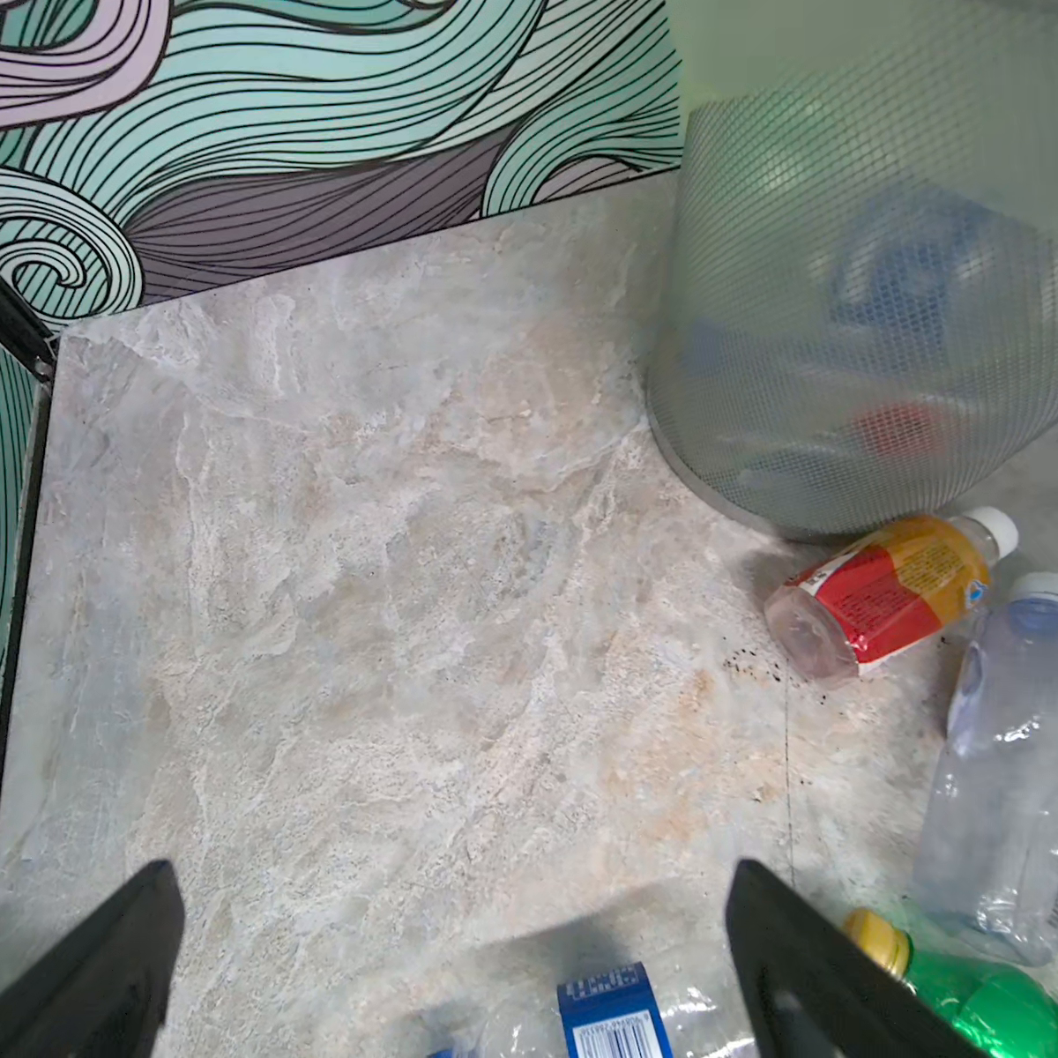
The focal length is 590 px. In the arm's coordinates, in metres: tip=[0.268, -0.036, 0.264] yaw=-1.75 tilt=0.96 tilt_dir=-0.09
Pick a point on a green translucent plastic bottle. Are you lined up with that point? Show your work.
Green translucent plastic bottle: at (991, 1001)
Where the gripper would land if it went straight down: (513, 871)
Gap right in the picture ≈ 0.197 m
Gap up in the picture ≈ -0.045 m
Picture right, in the arm's axes = (cos(yaw), sin(yaw)) = (cos(-1.75), sin(-1.75)) = (-0.178, -0.984)
Picture up, in the arm's axes = (-sin(yaw), cos(yaw)) = (0.984, -0.178)
Move = gap right · picture right + gap up · picture up = 0.197 · (-0.178, -0.984) + (-0.045) · (0.984, -0.178) = (-0.079, -0.186) m
Goal = tip + move = (0.268, -0.036) + (-0.079, -0.186) = (0.189, -0.222) m
Distance to move = √((-0.079)² + (-0.186)²) = 0.202 m
Lined up (within 0.02 m)? 0.202 ≥ 0.02, so no
